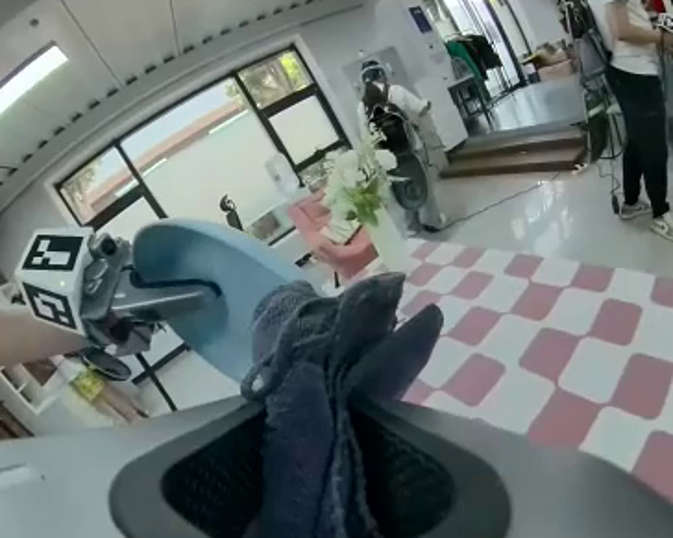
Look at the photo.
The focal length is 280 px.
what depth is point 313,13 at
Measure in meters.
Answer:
It's about 2.847 m away.
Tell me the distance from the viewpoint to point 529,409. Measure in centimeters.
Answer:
30.2 cm or so.
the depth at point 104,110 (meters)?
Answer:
2.238 m from the camera.
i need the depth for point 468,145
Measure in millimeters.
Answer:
Roughly 3480 mm.
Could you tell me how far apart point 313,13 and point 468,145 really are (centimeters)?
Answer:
It comes to 272.8 cm.
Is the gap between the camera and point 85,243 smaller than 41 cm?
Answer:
yes
